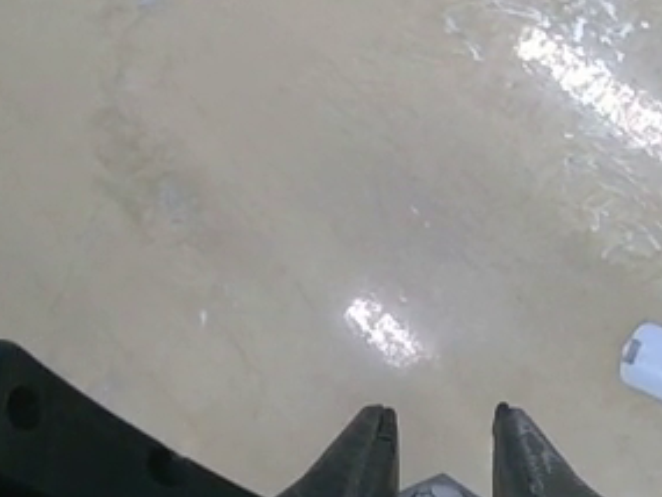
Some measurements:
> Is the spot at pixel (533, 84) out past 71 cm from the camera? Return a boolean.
false
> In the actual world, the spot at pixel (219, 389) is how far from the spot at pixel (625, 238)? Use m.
0.211 m
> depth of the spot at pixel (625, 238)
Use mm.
369 mm
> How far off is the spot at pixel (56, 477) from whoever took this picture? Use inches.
6.1 in
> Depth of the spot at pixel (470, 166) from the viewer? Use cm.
40.5 cm
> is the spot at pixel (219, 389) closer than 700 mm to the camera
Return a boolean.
true
